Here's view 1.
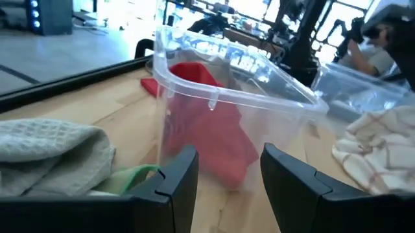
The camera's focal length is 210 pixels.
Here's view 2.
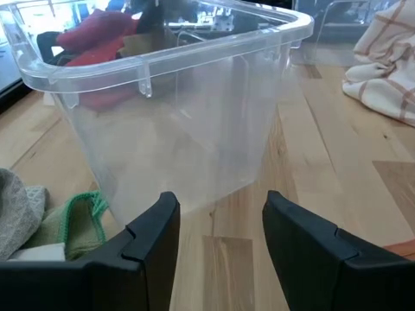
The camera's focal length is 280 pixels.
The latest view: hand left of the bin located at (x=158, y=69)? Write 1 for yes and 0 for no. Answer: 0
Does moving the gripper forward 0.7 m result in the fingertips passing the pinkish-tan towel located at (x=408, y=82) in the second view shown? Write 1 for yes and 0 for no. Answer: 1
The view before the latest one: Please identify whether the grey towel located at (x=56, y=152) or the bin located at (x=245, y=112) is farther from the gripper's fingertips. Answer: The grey towel.
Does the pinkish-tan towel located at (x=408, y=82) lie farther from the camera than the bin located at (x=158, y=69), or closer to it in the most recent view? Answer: Farther.
